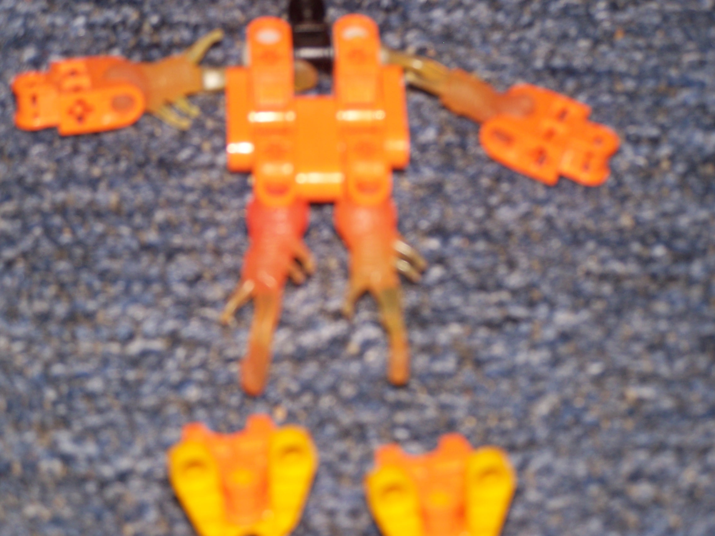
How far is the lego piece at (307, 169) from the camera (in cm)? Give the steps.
Endpoints: (260, 16), (260, 393)
Actual size ≈ 6.9 cm
Size in the image = 393 - 16 = 377 px
Focal length ≈ 2870 px
Distance from the camera = focal length · actual size / size in the image = 2870 · 6.9 / 377 = 52.5 cm
